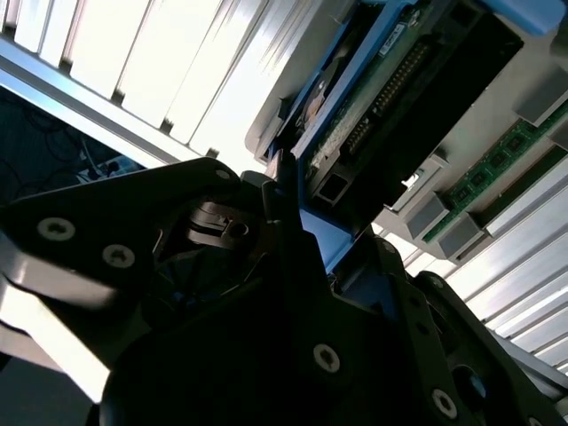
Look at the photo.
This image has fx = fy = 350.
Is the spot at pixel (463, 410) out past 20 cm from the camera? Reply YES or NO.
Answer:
NO
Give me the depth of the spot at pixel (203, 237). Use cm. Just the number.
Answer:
10.7
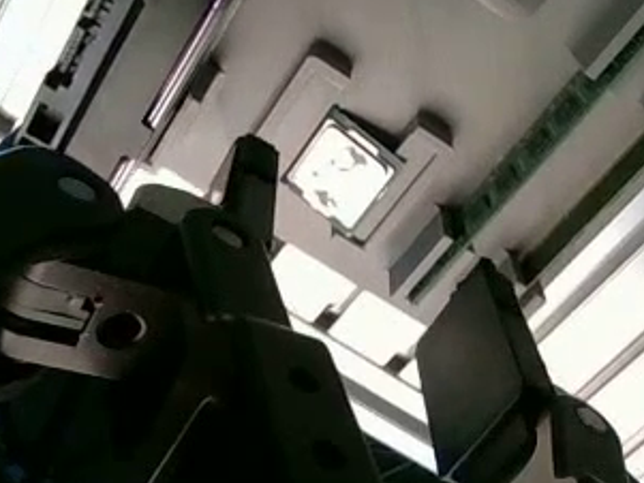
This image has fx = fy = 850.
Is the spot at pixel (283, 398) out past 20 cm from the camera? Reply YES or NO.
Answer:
NO
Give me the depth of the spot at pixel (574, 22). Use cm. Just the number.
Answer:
30.5
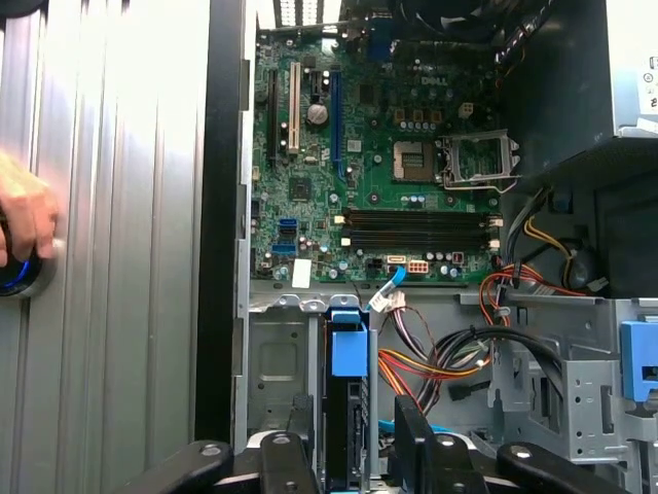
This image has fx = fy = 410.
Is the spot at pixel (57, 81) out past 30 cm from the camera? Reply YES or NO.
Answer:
YES
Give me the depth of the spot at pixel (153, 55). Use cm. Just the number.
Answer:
40.9
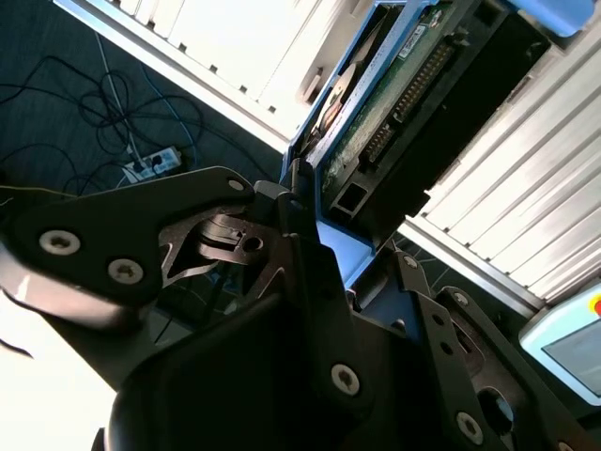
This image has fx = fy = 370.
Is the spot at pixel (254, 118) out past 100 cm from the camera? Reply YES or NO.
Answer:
NO
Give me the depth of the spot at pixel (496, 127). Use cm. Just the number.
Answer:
42.7
